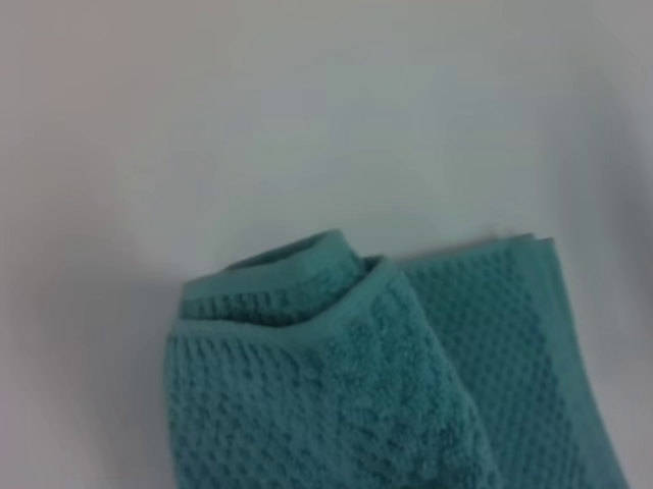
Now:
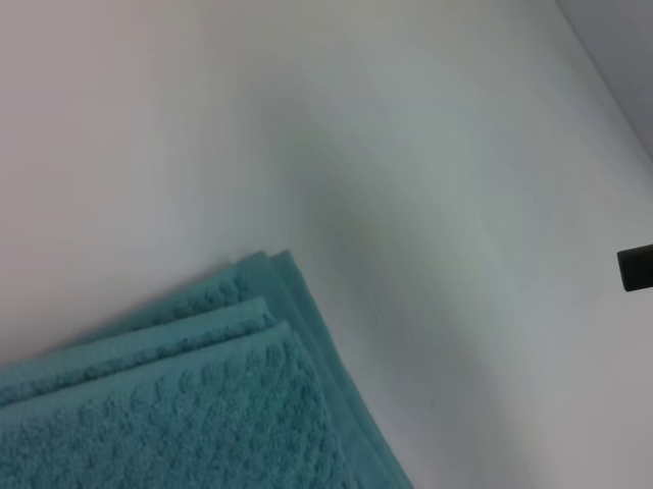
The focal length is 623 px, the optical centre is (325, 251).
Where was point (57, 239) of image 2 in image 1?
[505, 158]
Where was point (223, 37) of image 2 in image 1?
[619, 36]
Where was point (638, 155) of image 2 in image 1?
out of view
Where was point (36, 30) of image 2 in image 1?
[507, 17]
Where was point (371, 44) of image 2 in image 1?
out of view
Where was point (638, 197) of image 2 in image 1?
out of view
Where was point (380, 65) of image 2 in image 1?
out of view
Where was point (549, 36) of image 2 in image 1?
out of view
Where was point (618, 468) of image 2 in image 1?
out of view
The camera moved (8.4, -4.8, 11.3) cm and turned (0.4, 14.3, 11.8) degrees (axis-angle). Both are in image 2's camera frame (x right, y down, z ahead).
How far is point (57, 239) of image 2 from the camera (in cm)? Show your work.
In image 1: (505, 158)
Lens distortion: small
Without the rotation = (505, 158) rotated by (-0.4, -14.3, -11.8) degrees = (324, 148)
Parallax in x = 324 - 57 = 267 px
Pixels from centre = 324 - 325 = -1 px
Depth = (focal length * move right - pixels from centre * move ahead) / parallax = (623 * 8.4 - (-1) * 11.3) / 267 = (5233.2 - (-11.3)) / 267 = 5244.5 / 267 = 19.6 cm
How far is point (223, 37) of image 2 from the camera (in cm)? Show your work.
In image 1: (619, 36)
Lens distortion: small
Without the rotation = (619, 36) rotated by (-0.4, -14.3, -11.8) degrees = (402, 20)
Parallax in x = 402 - 223 = 179 px
Pixels from centre = 402 - 325 = 77 px
Depth = (focal length * move right - pixels from centre * move ahead) / parallax = (623 * 8.4 - 77 * 11.3) / 179 = (5233.2 - 870.1) / 179 = 4363.1 / 179 = 24.4 cm
